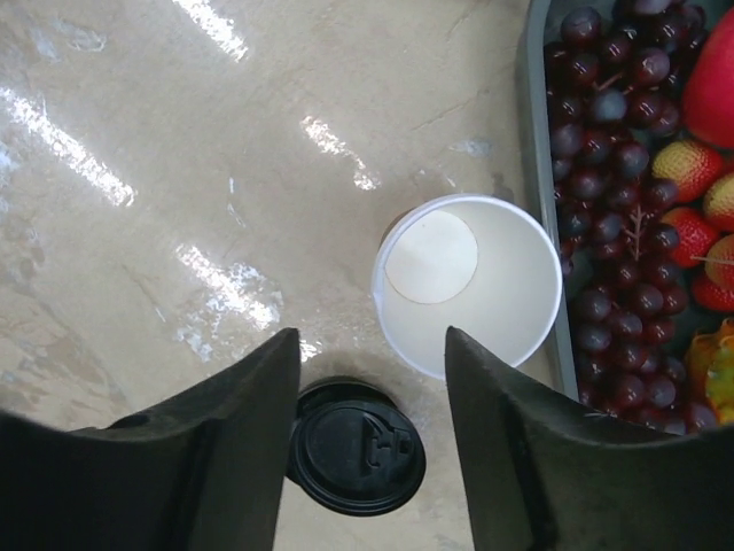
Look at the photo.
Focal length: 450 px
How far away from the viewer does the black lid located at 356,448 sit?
31.5cm, roughly.

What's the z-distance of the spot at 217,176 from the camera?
Roughly 28.4cm.

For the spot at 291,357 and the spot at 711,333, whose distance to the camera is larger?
My answer is the spot at 711,333.

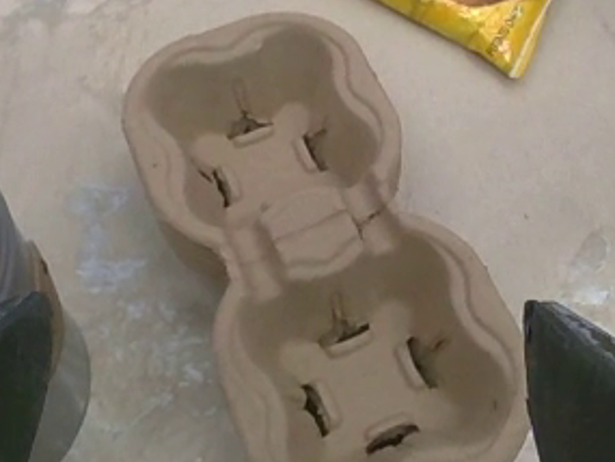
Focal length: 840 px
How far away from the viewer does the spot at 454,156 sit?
43.2cm, roughly.

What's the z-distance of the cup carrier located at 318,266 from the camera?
Roughly 31.8cm.

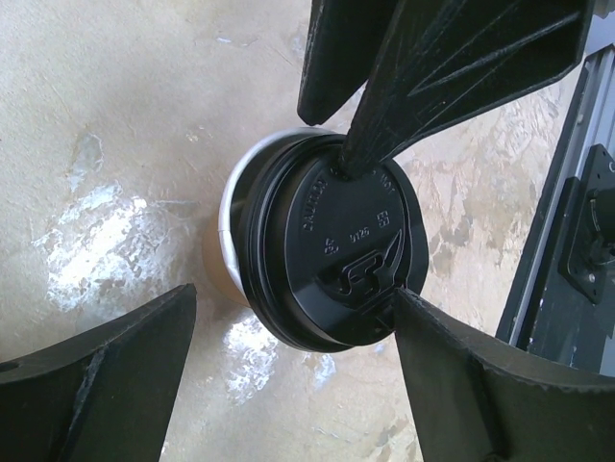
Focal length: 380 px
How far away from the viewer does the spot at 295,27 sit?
27.6cm, roughly.

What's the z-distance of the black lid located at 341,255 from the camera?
Roughly 14.1cm.

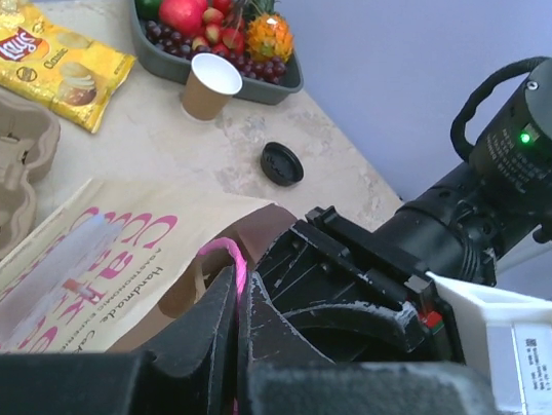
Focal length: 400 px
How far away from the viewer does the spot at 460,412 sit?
3.1cm, roughly.

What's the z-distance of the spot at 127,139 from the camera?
Roughly 60.1cm.

